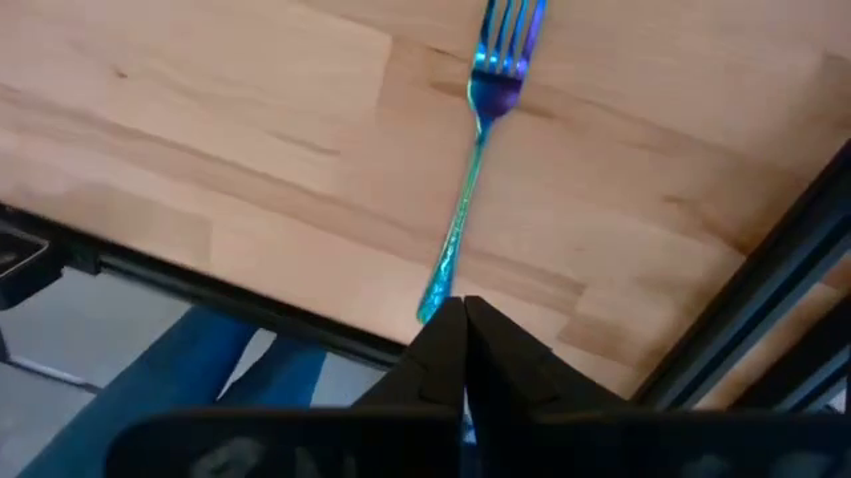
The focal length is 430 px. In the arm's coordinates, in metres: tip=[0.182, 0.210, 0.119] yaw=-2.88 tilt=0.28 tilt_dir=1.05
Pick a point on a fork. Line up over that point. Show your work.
Fork: at (497, 75)
Spot straight below the gripper: (498, 139)
Error right in the image ≈ -0.004 m
Error up in the image ≈ 0.032 m
Image right, in the arm's axes = (cos(yaw), sin(yaw)) = (cos(-2.88), sin(-2.88)) = (-0.966, -0.259)
Image up, in the arm's axes = (-sin(yaw), cos(yaw)) = (0.259, -0.966)
Move = error right × image right + error up × image up = -0.004 × (-0.966, -0.259) + 0.032 × (0.259, -0.966) = (0.012, -0.030) m
Target = tip + move = (0.182, 0.210) + (0.012, -0.030) = (0.194, 0.180) m
Distance to move = √(0.012² + (-0.030)²) = 0.032 m
Already lined up (within 0.02 m)? 0.032 ≥ 0.02, so no
